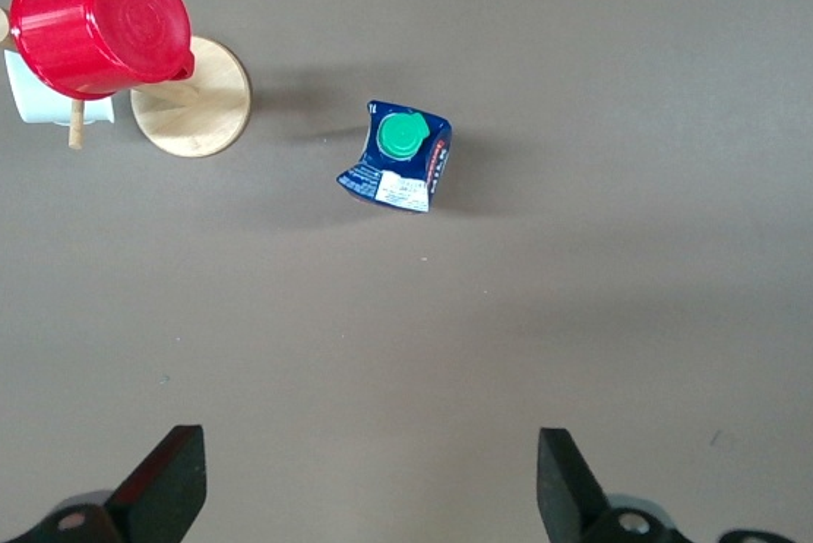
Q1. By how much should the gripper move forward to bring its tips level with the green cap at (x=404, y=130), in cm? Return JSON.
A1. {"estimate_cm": 25.2}

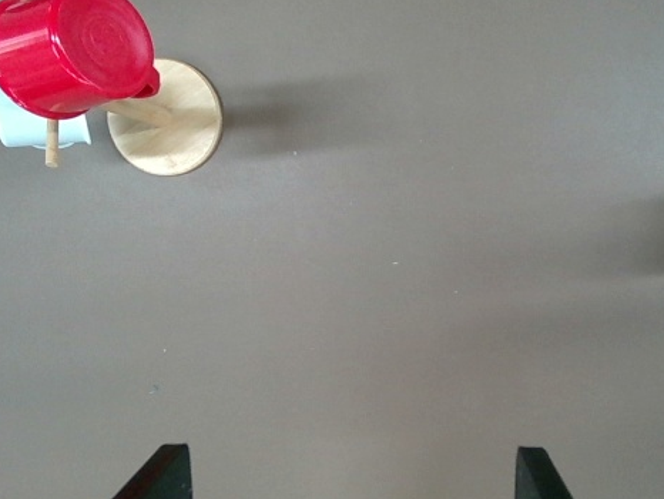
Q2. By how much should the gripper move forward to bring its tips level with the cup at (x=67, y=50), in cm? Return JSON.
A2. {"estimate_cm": 16.1}

